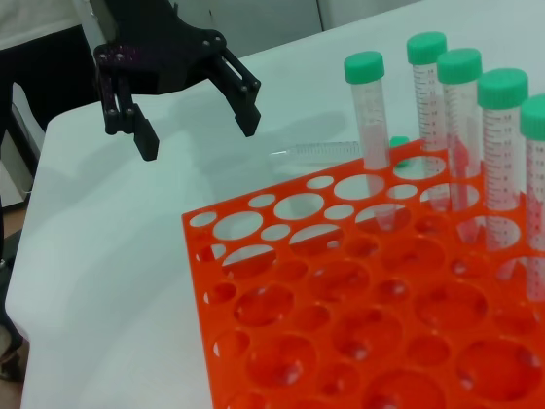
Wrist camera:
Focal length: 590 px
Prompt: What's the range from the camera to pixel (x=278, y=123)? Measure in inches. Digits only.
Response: 23.0

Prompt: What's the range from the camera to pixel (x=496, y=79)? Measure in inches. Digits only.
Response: 10.4

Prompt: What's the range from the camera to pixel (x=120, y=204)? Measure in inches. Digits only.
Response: 20.5

